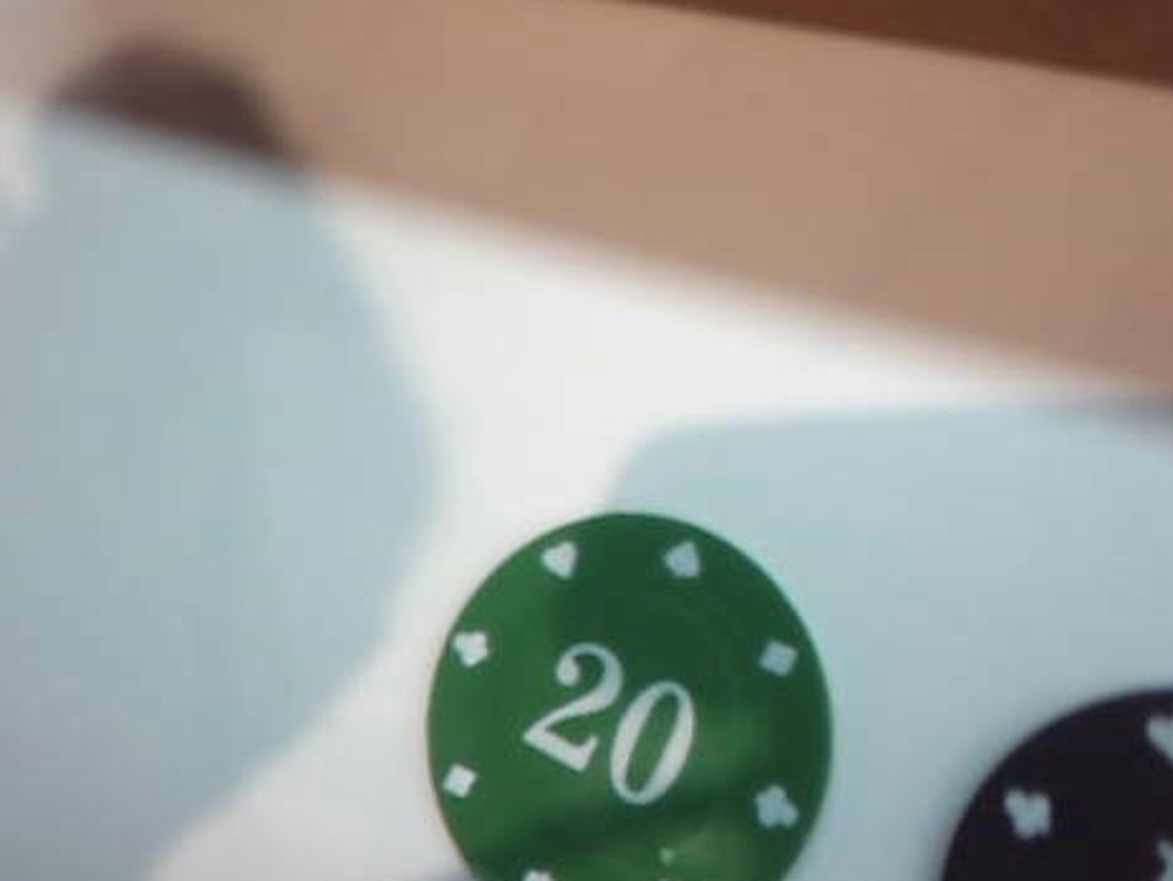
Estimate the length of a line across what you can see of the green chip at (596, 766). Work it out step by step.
Physical size ≈ 3.7 cm
Opposite edges: (486, 877), (775, 588)
Apparent size = √((775 − 486)² + (877 − 588)²) = 409 px
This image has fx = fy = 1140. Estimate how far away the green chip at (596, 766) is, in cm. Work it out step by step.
Distance from the camera = focal length × physical size ÷ apparent size = 1140 × 3.7 ÷ 409 = 10.3 cm
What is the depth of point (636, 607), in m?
0.10
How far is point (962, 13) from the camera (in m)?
0.10
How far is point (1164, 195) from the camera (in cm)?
9.8
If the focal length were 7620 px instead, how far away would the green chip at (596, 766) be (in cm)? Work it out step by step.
Distance from the camera = focal length × physical size ÷ apparent size = 7620 × 3.7 ÷ 409 = 68.9 cm
